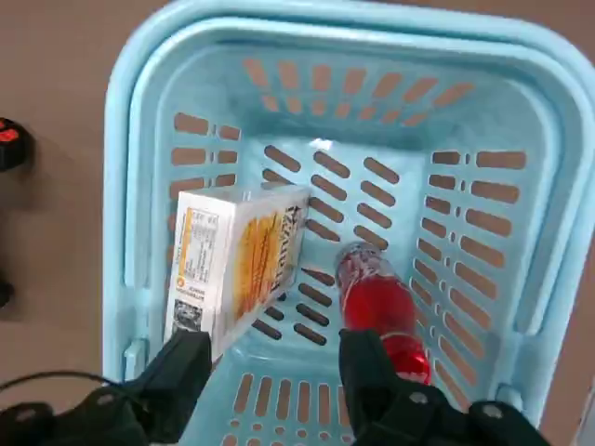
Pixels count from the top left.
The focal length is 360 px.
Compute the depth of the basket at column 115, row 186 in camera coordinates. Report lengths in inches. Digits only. 6.7
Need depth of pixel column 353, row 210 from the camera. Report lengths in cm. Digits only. 34.7
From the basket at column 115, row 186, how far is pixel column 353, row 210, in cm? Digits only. 22.5
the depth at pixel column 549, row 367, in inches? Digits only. 7.1
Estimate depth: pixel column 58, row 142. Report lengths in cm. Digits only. 34.8
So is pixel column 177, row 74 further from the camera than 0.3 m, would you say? no
